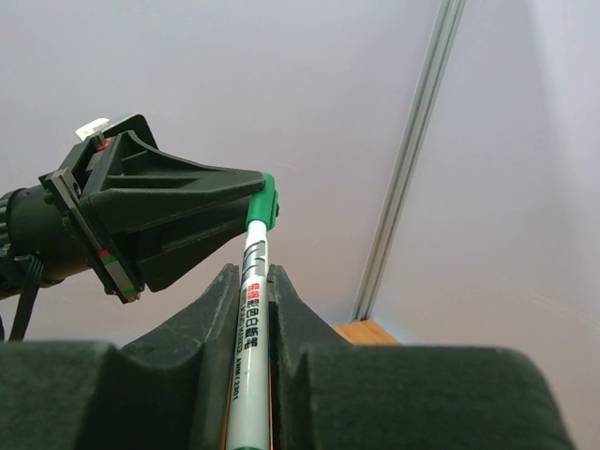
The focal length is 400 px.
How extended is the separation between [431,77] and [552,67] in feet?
0.716

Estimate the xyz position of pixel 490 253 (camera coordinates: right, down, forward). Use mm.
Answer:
(344, 52, 754)

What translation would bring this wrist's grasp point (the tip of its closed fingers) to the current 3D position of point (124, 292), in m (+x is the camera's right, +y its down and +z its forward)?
(-0.077, 0.018, 0.060)

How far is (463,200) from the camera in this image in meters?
0.797

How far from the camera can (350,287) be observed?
0.957m

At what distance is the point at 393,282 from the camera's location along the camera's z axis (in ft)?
3.077

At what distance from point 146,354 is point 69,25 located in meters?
0.558

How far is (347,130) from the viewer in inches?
30.61

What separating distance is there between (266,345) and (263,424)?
23 millimetres

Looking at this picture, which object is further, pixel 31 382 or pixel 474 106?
pixel 474 106

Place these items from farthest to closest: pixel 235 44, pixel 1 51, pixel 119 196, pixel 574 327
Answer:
pixel 574 327 > pixel 235 44 > pixel 1 51 > pixel 119 196

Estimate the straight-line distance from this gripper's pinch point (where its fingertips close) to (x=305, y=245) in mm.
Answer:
681

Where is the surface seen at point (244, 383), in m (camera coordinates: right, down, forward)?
(-0.013, 0.038, 0.095)

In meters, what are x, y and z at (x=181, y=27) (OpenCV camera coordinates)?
(-0.166, -0.277, 0.550)

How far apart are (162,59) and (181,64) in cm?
2.7

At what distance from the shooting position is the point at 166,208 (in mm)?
187

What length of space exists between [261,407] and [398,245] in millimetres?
864

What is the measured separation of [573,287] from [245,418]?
713 millimetres

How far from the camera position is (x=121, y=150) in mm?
233

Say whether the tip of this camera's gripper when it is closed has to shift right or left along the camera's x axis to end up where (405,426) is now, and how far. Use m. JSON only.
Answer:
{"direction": "right", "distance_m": 0.025}

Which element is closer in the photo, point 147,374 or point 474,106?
point 147,374

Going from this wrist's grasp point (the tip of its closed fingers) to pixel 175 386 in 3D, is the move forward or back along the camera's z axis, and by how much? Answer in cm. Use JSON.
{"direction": "back", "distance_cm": 10.0}

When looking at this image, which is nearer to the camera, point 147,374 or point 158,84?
point 147,374

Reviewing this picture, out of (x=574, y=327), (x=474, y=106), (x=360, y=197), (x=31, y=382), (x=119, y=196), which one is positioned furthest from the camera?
(x=360, y=197)

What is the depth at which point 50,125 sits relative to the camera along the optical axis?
1.645 ft

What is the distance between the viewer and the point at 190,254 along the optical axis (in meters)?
0.206

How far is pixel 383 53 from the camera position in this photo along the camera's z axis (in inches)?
29.89
